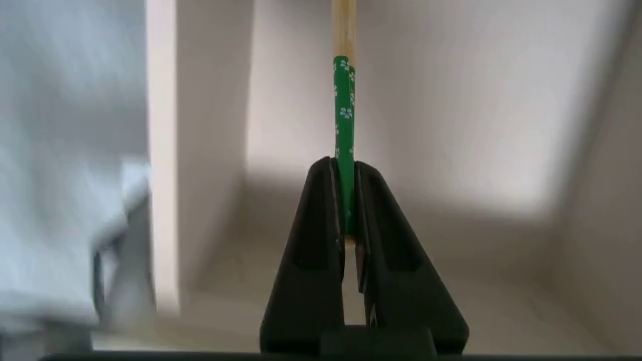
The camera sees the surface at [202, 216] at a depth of 24.1 centimetres.
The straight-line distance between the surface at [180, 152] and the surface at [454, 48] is 23.7 centimetres.
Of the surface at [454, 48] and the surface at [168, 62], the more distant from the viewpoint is the surface at [454, 48].
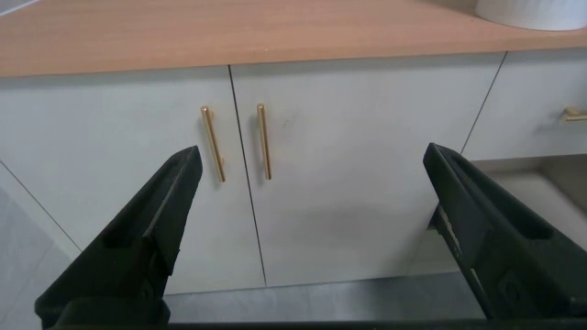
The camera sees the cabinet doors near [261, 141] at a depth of 40.3 centimetres.
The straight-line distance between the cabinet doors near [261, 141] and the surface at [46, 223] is 40.3 centimetres.
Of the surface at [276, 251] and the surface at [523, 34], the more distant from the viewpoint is the surface at [276, 251].
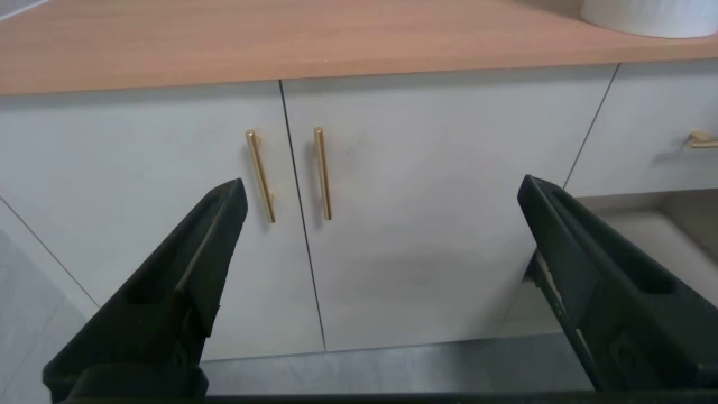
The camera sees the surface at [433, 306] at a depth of 65.1 centimetres.
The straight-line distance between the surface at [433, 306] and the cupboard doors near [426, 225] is 21.6 centimetres.
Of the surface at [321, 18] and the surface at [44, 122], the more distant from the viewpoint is the surface at [321, 18].
